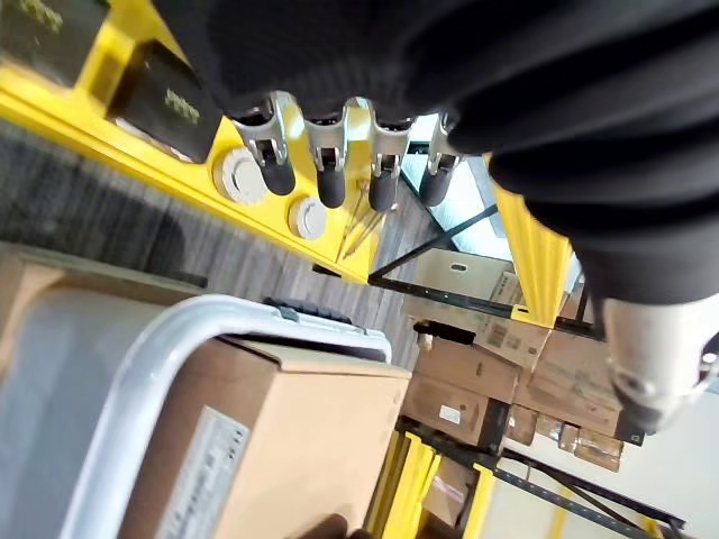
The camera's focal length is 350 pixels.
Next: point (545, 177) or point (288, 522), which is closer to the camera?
point (545, 177)
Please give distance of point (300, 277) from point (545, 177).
approx. 102.3 cm
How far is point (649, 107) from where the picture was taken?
approx. 4.5 cm
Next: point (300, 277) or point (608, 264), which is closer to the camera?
point (608, 264)
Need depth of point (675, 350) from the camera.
approx. 7.8 cm
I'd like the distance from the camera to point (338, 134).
approx. 14.3 cm
